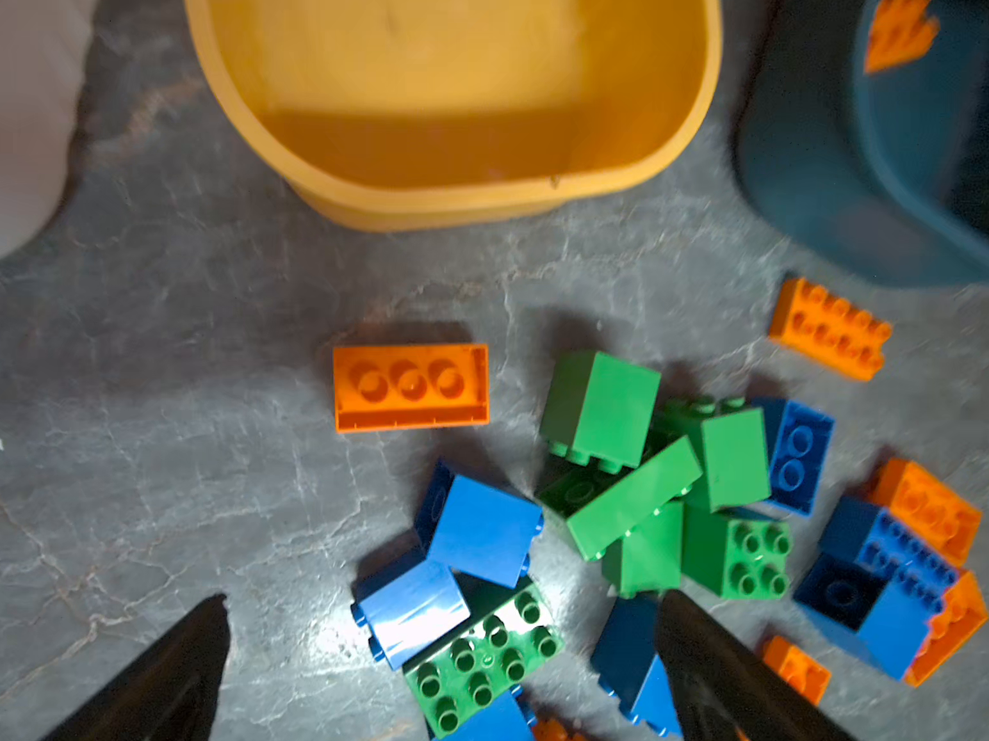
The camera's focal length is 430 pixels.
Pushing the green brick seen at (603, 391) away from the orange brick seen at (821, 327): right or left, camera view? Answer: Left
Suppose a tracker confused the two and placed the orange brick seen at (821, 327) at the blue lego seen at (475, 524)'s location. In the image, is its error toward the left or right? Answer: Left
